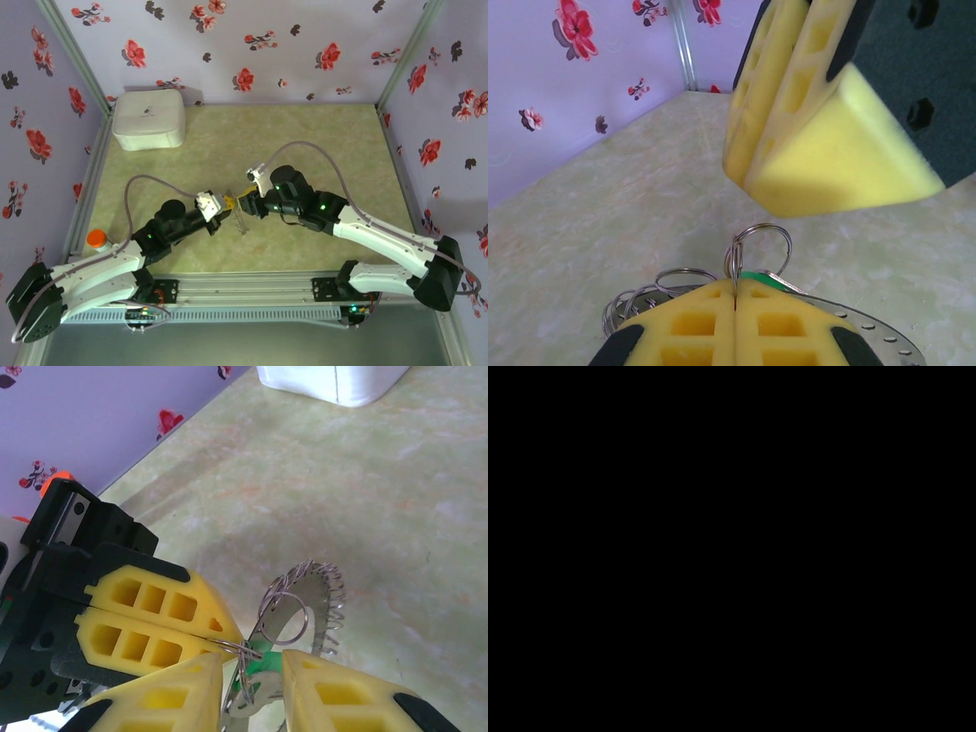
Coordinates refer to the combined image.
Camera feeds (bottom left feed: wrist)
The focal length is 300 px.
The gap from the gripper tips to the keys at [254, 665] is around 0.03 metres.
